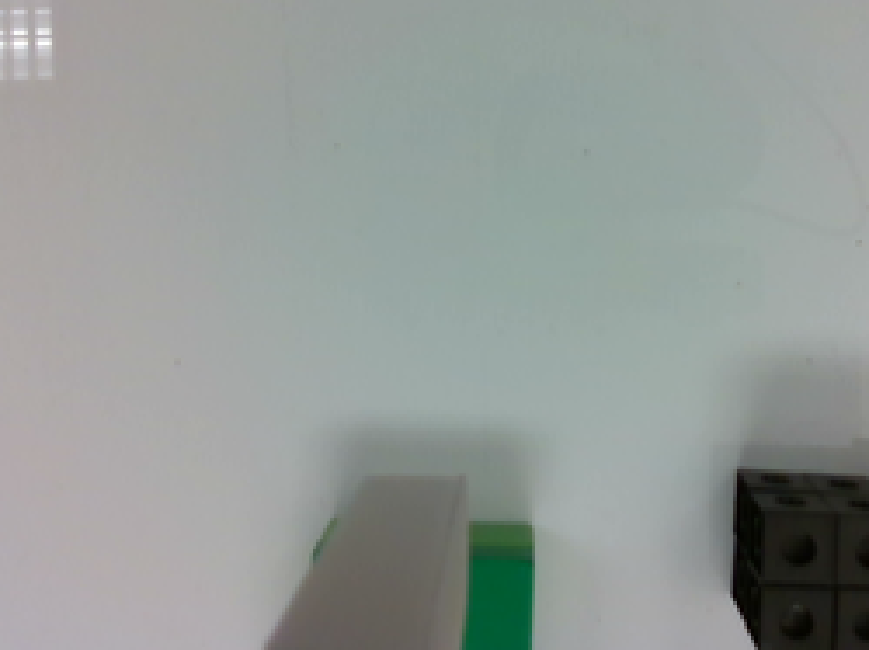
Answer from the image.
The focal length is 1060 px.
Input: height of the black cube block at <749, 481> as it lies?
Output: 17 millimeters
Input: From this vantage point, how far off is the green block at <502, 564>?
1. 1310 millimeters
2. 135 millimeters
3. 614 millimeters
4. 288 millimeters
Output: 4. 288 millimeters
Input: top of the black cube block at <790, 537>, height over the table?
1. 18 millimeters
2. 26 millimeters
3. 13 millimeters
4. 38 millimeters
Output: 4. 38 millimeters
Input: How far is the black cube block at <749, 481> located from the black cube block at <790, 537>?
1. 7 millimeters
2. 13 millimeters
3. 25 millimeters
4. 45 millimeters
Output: 3. 25 millimeters
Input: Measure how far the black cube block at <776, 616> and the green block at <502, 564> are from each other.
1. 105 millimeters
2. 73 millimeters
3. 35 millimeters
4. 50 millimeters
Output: 2. 73 millimeters
